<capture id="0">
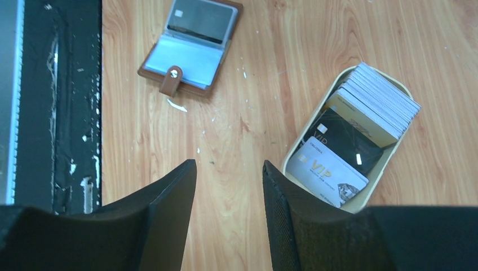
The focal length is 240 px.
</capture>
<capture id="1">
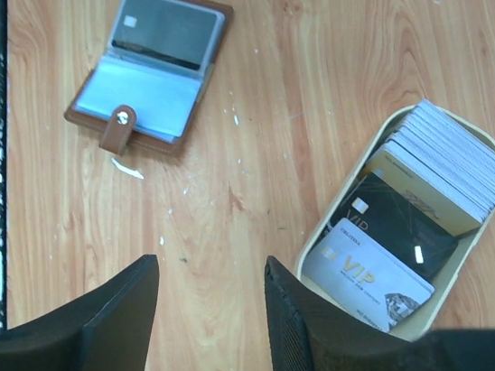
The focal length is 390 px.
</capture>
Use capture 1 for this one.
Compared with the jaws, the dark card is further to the right in the image.
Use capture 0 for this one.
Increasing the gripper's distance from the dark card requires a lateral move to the left.
